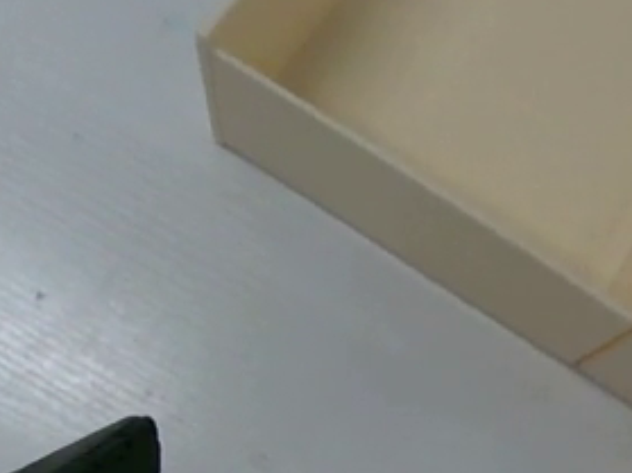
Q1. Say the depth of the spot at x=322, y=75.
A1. Approx. 36.2 cm

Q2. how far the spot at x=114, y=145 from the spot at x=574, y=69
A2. Approx. 18.6 cm

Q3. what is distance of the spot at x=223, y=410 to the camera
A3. Approx. 32.2 cm

